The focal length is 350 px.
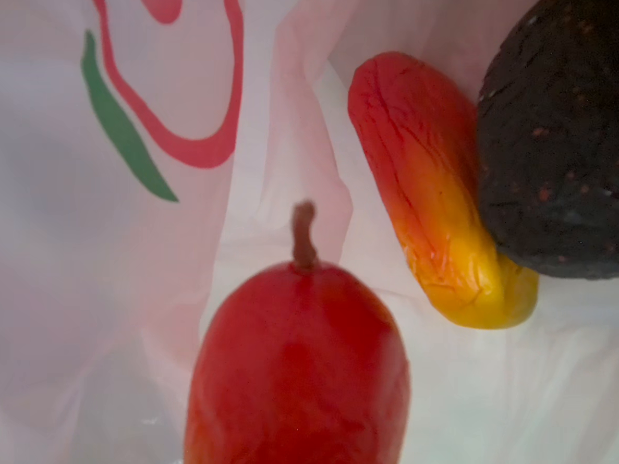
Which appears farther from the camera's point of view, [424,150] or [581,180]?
[424,150]

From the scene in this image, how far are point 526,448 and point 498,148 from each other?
0.515 ft

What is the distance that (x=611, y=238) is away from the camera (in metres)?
0.099

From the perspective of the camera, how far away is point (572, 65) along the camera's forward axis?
0.344 feet

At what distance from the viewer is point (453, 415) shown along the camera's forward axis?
0.213 m

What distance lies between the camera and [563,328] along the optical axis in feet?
0.522

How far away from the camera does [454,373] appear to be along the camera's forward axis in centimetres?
20.6

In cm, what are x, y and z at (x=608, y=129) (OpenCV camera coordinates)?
(7.5, -2.3, 9.7)

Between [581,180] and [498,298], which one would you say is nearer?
[581,180]

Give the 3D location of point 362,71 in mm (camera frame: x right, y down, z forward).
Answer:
(23, -67, 170)

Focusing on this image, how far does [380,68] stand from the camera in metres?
0.166

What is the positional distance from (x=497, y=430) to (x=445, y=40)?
19.1cm

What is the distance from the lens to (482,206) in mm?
124

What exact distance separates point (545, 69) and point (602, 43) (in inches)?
0.48

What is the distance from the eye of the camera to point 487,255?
132mm

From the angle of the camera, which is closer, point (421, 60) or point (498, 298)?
point (498, 298)

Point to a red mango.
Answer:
[295,398]

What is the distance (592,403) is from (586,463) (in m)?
0.032
